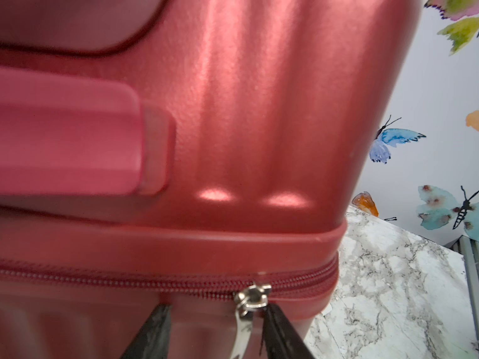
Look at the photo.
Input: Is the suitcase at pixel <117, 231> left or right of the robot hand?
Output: left
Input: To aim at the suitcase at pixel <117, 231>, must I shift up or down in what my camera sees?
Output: up
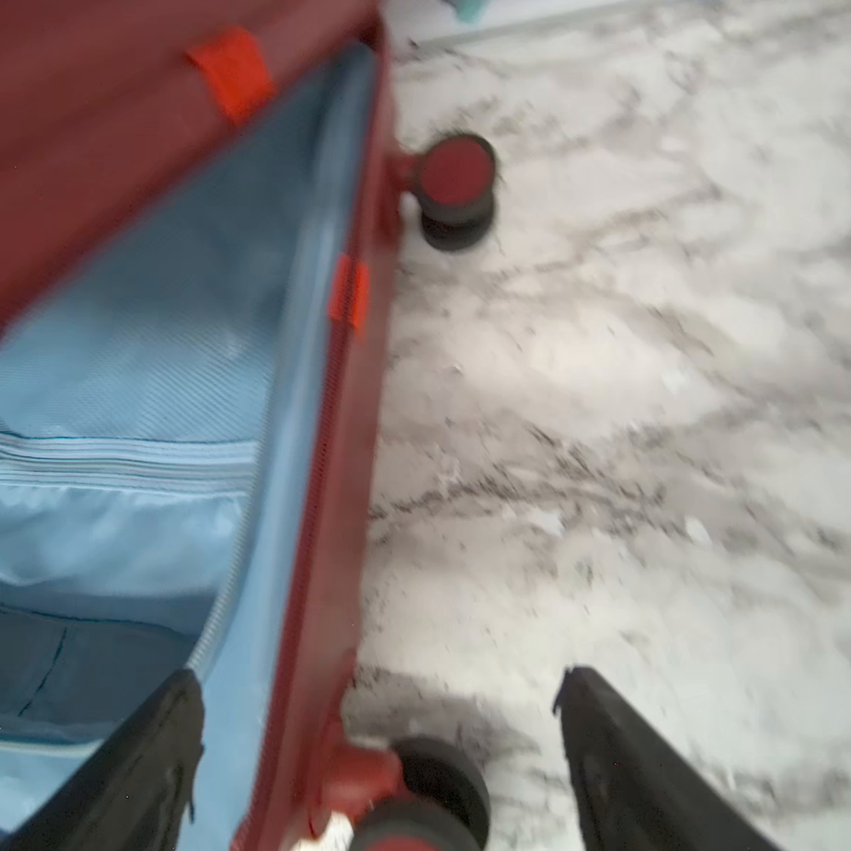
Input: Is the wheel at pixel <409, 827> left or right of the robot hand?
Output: right
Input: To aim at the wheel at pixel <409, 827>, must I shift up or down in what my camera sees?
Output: down
